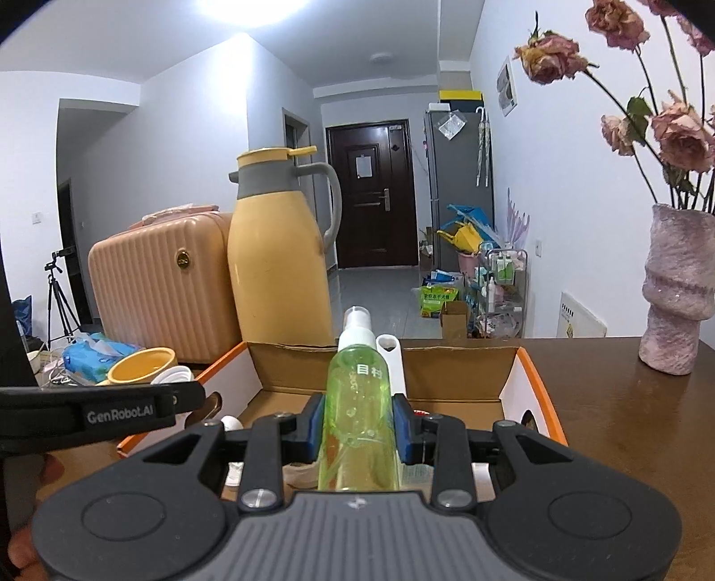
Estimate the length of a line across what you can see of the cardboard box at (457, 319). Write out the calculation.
Physical span ≈ 17.9 cm
Opposite edges: (440, 319), (468, 319)
Apparent span = 468 − 440 = 28 px
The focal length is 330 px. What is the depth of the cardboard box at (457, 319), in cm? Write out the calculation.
Depth = focal length × physical span ÷ apparent span = 330 × 17.9 ÷ 28 = 211.0 cm
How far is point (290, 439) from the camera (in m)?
0.092
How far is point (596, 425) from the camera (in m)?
0.281
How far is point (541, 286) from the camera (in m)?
1.552
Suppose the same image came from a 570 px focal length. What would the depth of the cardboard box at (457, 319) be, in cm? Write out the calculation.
Depth = focal length × physical span ÷ apparent span = 570 × 17.9 ÷ 28 = 364.4 cm
